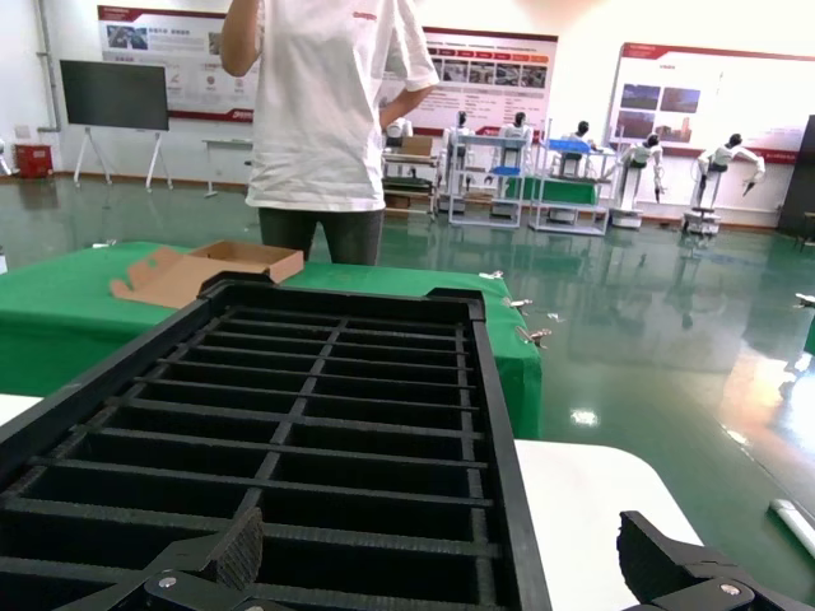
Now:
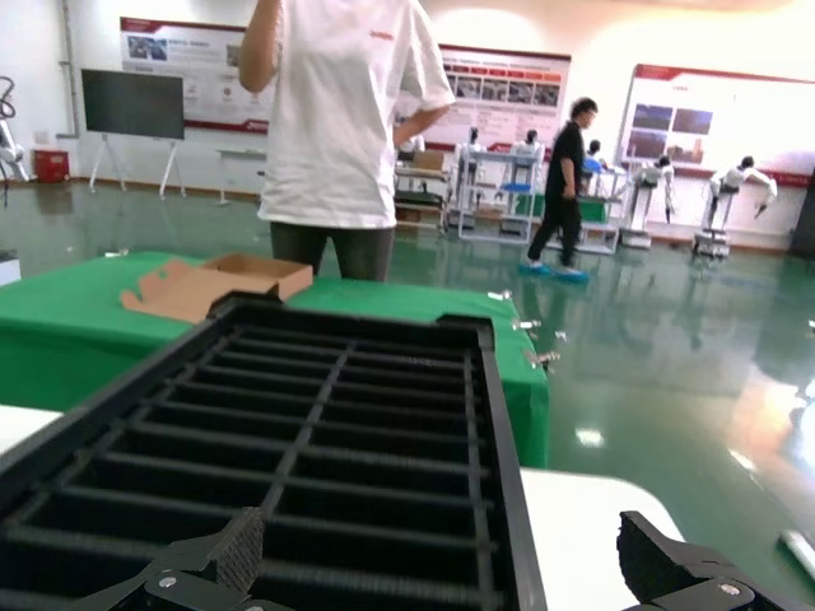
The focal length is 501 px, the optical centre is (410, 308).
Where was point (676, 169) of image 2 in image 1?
[665, 149]
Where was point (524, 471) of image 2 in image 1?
[518, 441]
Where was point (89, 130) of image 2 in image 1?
[71, 123]
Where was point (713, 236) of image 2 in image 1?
[702, 214]
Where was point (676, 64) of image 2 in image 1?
[663, 42]
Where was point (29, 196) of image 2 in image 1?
[13, 192]
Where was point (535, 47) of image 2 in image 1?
[522, 28]
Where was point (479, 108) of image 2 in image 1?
[466, 92]
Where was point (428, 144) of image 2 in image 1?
[416, 129]
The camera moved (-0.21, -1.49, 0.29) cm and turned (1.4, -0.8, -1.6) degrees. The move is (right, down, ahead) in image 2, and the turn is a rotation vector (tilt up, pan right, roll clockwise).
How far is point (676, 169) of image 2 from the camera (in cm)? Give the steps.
In image 1: (665, 149)
Lens distortion: small
With the camera's turn undone = (665, 149) rotated by (-1.4, 0.8, 1.6) degrees = (676, 169)
Parallax in x = 676 - 676 = 0 px, too small to triangulate
Depth by eye ≈ 641.8 cm
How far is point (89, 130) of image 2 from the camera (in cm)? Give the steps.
In image 1: (71, 123)
Lens distortion: small
With the camera's turn undone = (71, 123) rotated by (-1.4, 0.8, 1.6) degrees = (89, 129)
Parallax in y = 129 - 130 = -1 px, too small to triangulate
Depth by eye ≈ 686.8 cm
